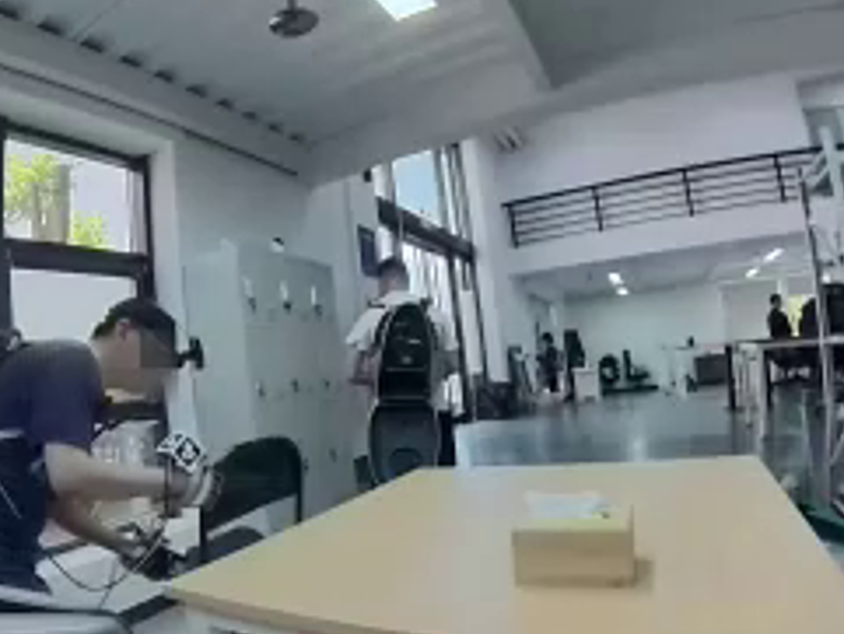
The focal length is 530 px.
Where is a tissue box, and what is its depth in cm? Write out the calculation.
Pixel: (562, 537)
Edges: (513, 539), (632, 539)
Apparent size = 632 - 513 = 119 px
True size ≈ 15.5 cm
Depth = focal length × true size / apparent size = 530 × 15.5 / 119 = 69.0 cm
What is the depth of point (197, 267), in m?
2.616
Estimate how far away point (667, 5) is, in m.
2.223
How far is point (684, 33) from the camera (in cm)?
245.5
